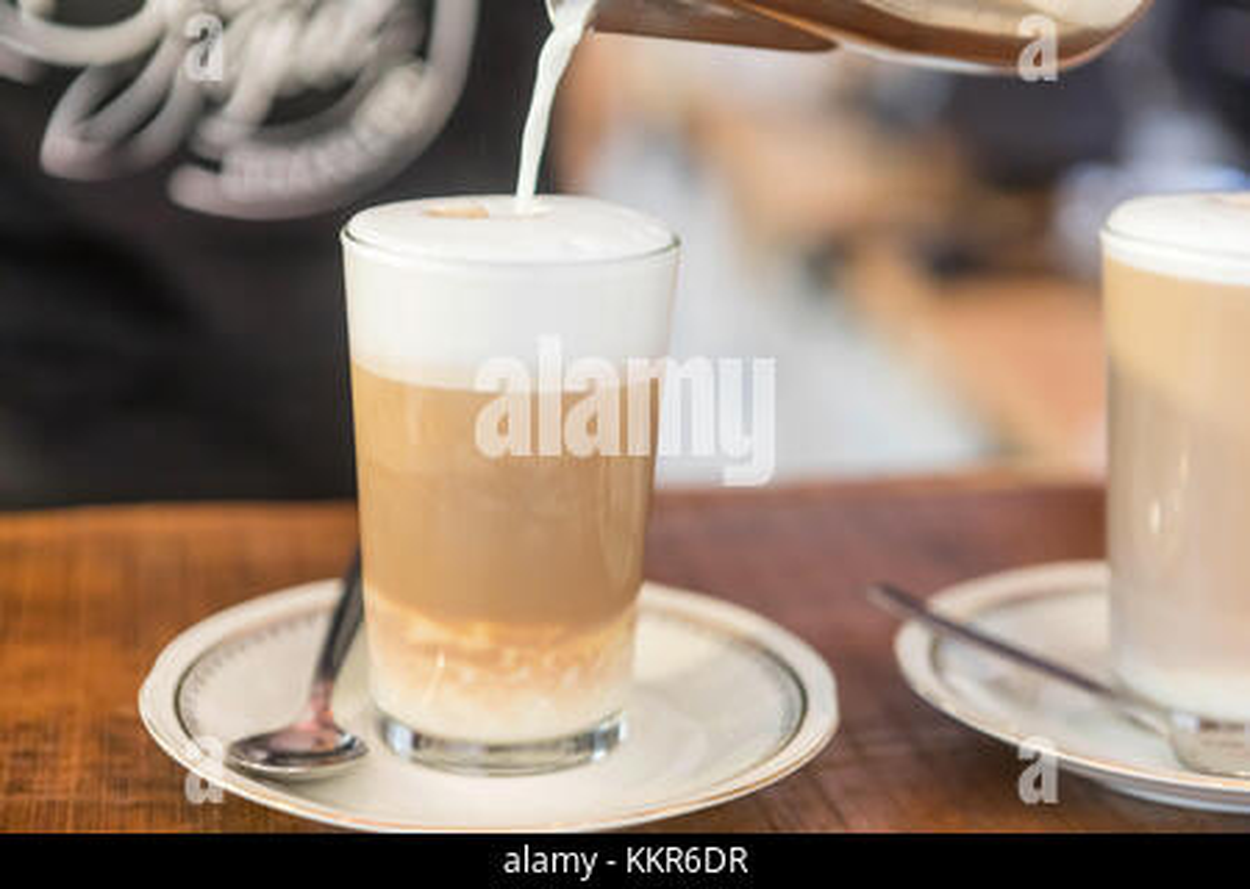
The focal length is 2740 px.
Which is of larger size, the glass rim near 504,262 or the white saucer near 662,765?
(1) the glass rim
(2) the white saucer
(2) the white saucer
Please tell me how long the tall latte glass near 506,470 is.
(1) 12.3 cm
(2) 26.2 cm
(1) 12.3 cm
Measure the width of the tall latte glass near 506,470 from the image.
(1) 3.7 cm
(2) 6.2 cm
(3) 10.5 cm
(2) 6.2 cm
Depth to the white saucer near 662,765, please.
(1) 122.1 cm
(2) 29.9 cm
(3) 14.8 cm
(4) 60.5 cm
(4) 60.5 cm
For this image, determine the depth of the tall latte glass near 506,470.
(1) 58.4 cm
(2) 37.2 cm
(3) 91.6 cm
(1) 58.4 cm
